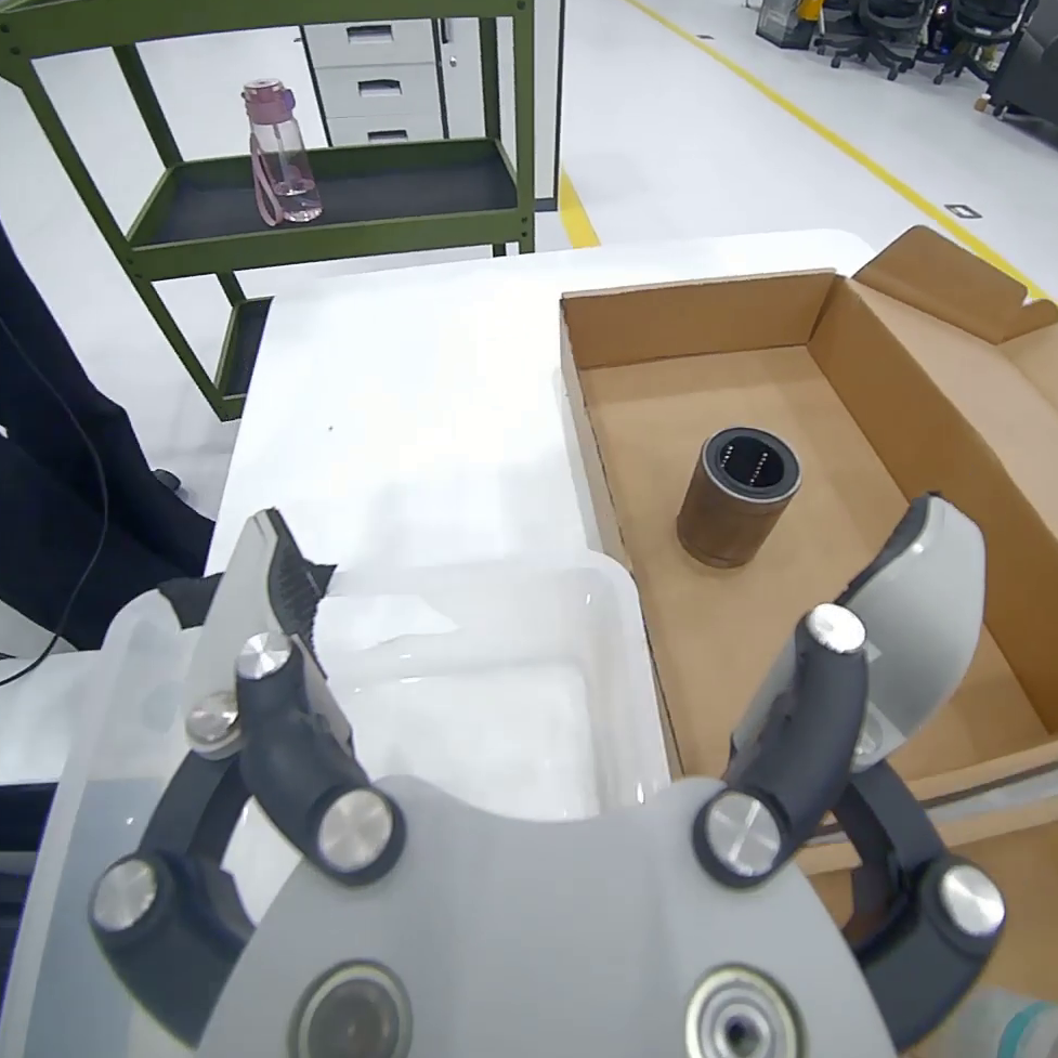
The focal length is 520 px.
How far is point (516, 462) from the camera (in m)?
0.350
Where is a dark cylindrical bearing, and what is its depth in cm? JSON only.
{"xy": [742, 514], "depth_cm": 25.6}
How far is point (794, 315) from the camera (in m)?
0.387
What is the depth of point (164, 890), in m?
0.061
